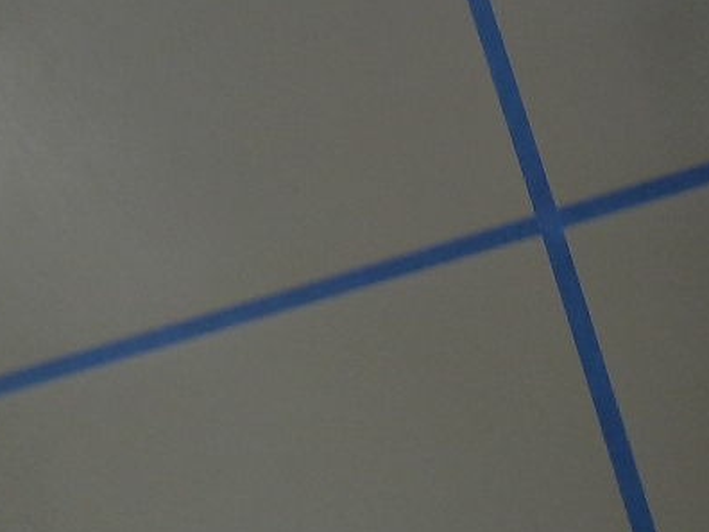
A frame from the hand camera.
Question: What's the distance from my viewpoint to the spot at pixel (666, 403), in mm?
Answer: I'd estimate 363 mm.

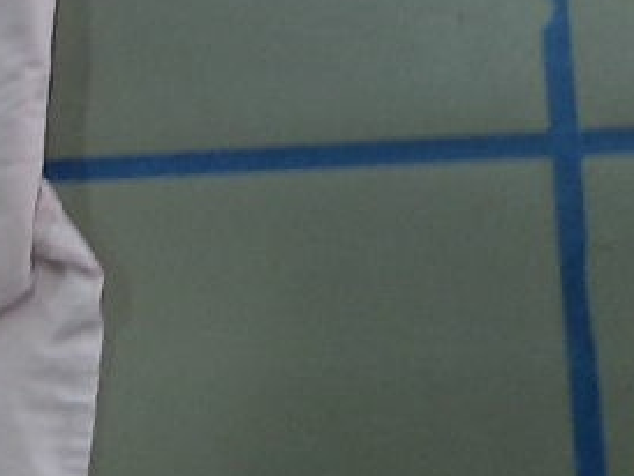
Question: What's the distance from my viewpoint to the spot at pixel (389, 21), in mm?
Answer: I'd estimate 409 mm.

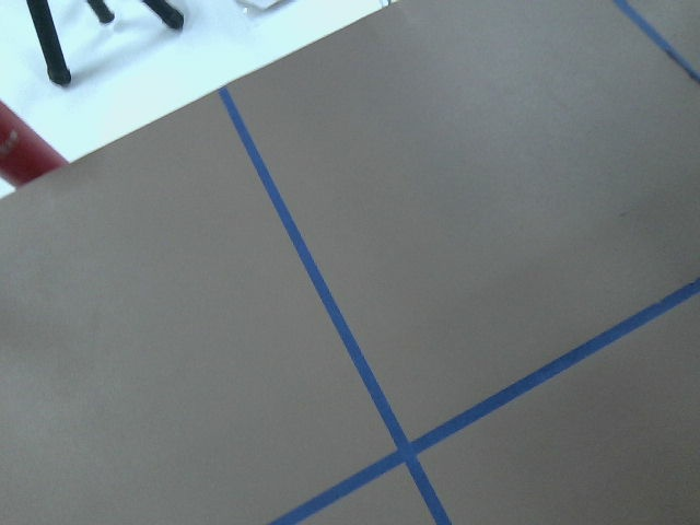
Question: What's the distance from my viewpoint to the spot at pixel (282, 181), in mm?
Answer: I'd estimate 492 mm.

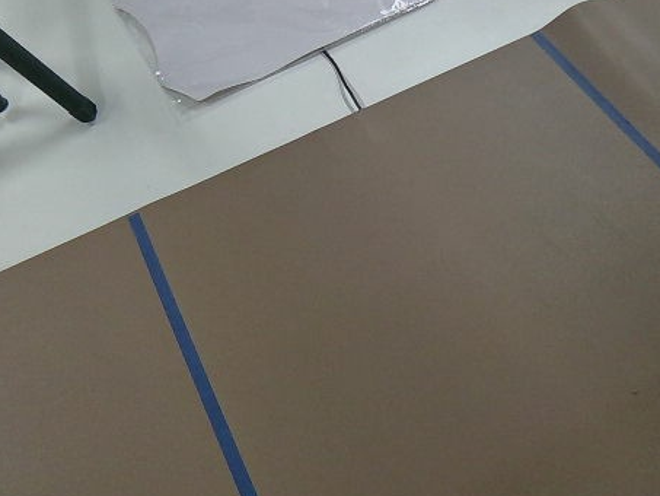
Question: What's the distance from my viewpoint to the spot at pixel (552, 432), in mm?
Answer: I'd estimate 444 mm.

